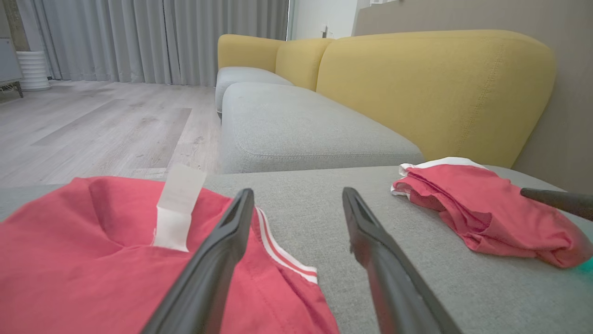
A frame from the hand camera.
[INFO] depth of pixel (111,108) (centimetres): 177
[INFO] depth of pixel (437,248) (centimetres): 22
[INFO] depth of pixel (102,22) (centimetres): 249
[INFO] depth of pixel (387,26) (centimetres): 130
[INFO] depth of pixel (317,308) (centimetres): 14
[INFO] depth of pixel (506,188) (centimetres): 27
